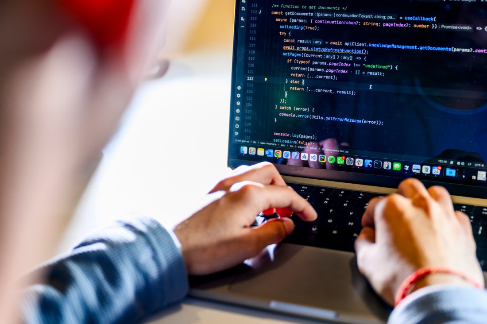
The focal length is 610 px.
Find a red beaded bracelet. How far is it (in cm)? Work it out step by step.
Location: (423, 274)
Endpoints: (400, 287), (475, 280)
Span in the image = √((475 − 400)² + (287 − 280)²) = 75 px
True span ≈ 6.0 cm
Depth = focal length × true span ÷ span in the image = 610 × 6.0 ÷ 75 = 48.8 cm
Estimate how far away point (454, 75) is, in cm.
72.7
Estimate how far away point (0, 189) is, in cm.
30.9
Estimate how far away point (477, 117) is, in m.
0.723
